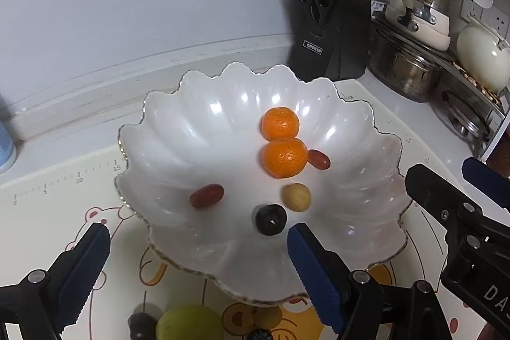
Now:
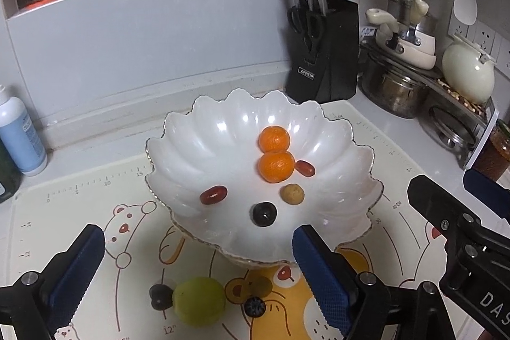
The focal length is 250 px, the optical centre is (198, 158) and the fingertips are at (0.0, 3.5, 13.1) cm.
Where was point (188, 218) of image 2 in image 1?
[172, 230]
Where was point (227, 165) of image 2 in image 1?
[224, 156]
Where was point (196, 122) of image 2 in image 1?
[184, 103]
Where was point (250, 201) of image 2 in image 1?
[253, 203]
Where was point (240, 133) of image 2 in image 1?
[238, 117]
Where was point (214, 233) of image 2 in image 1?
[206, 249]
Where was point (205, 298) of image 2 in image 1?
[196, 331]
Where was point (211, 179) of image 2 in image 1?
[203, 175]
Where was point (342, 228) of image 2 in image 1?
[372, 239]
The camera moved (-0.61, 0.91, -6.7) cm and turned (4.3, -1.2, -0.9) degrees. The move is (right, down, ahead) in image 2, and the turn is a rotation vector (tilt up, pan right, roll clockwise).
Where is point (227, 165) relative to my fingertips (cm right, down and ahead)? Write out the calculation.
In image 1: (224, 156)
Lens distortion: small
Without the rotation = (224, 156) rotated by (-4.3, 1.2, 0.9) degrees = (229, 175)
Parallax in y = 175 - 165 = 10 px
Pixels from centre = 175 - 158 = 17 px
Depth = (focal length * move down - pixels from centre * move ahead) / parallax = (250 * 0.91 - 17 * (-6.7)) / 10 = (227.5 - (-113.9)) / 10 = 341.4 / 10 = 34.1 cm
Right of the camera = (x - centre x) * depth / focal length = (227 - 198) * 34.1 / 250 = 4.0 cm
Down from the camera = (y - centre y) * depth / focal length = (165 - 158) * 34.1 / 250 = 1.0 cm
Offset = (right, down, depth) - fingertips = (4.0, 1.0, 34.1) - (0.0, 3.5, 13.1) = (4.0, -2.5, 21.0) cm
If I closed now, would that point be between the fingertips? no
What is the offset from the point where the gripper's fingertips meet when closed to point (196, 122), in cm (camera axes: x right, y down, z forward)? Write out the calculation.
In image 1: (184, 103)
Lens distortion: small
Without the rotation = (184, 103) rotated by (-4.3, 1.2, 0.9) degrees = (190, 122)
Parallax in x = 190 - 196 = -6 px, too small to triangulate
Estimated depth: about 35.9 cm
Right of the camera = (x - centre x) * depth / focal length = (196 - 198) * 35.9 / 250 = -0.3 cm
Down from the camera = (y - centre y) * depth / focal length = (122 - 158) * 35.9 / 250 = -5.2 cm
Offset = (right, down, depth) - fingertips = (-0.3, -5.2, 35.9) - (0.0, 3.5, 13.1) = (-0.3, -8.7, 22.8) cm
If I closed now, would that point be between the fingertips? no
